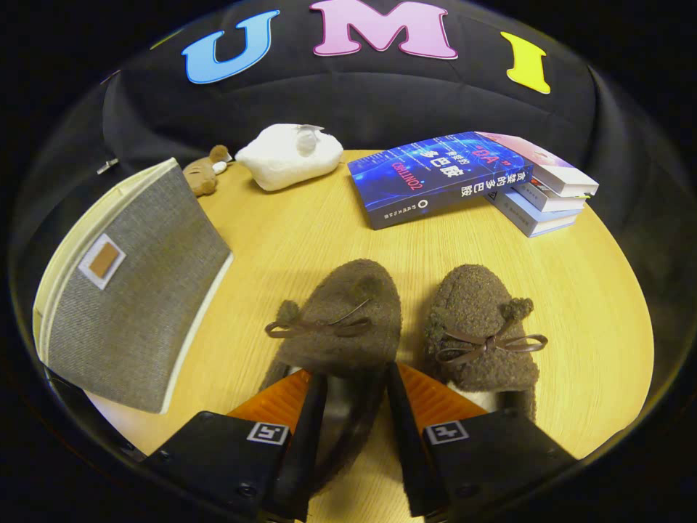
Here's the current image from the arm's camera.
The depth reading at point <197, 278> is 9.0in.
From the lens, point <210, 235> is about 9.7in away.
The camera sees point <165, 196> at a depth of 7.0in.
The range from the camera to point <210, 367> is 7.6in.
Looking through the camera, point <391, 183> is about 12.3in away.
